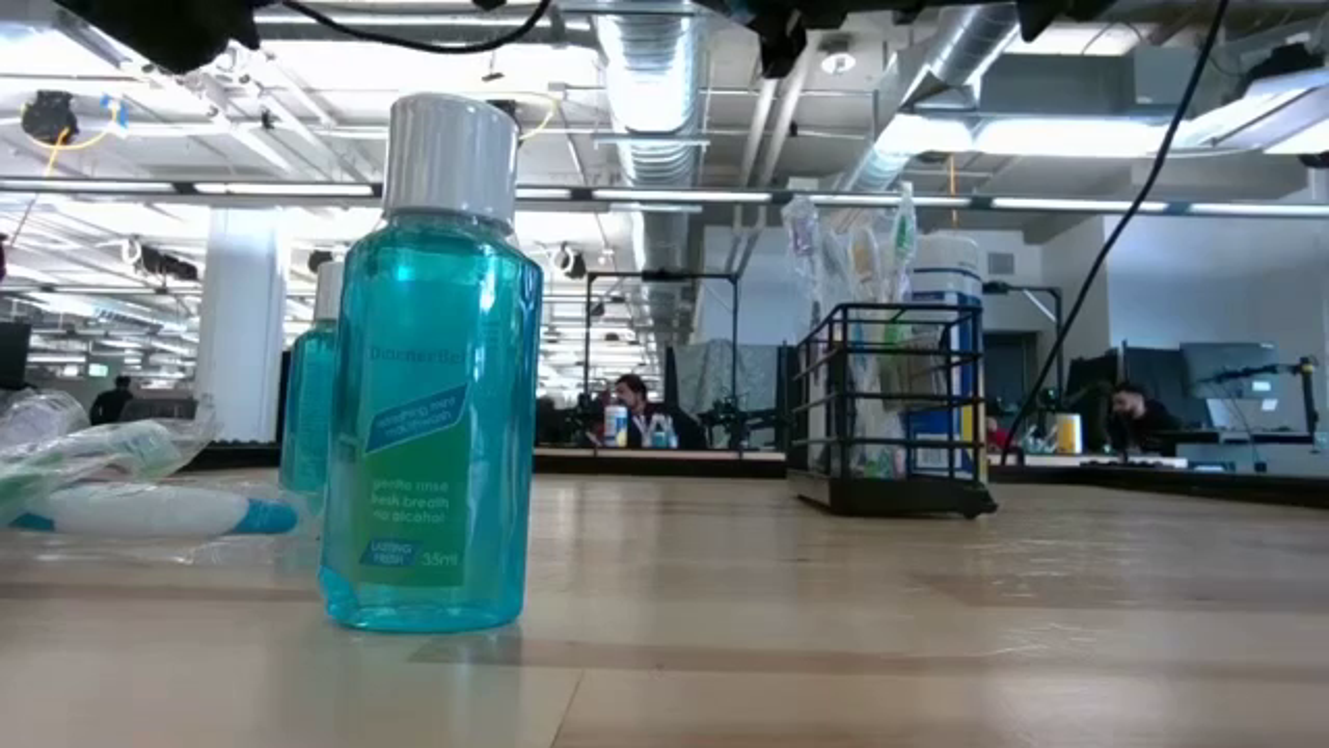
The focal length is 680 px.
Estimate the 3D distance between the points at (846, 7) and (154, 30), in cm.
35.9
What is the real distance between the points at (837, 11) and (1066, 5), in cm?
11.1
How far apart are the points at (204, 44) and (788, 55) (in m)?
0.330
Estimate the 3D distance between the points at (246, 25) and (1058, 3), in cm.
41.5
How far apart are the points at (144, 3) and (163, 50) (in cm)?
3.1
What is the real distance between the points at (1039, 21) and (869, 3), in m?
0.092
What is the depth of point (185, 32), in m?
0.363
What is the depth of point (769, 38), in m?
0.375
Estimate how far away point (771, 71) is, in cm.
42.0
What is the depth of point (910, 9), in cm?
35.8
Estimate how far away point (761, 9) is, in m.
0.355
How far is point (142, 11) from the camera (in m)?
0.342
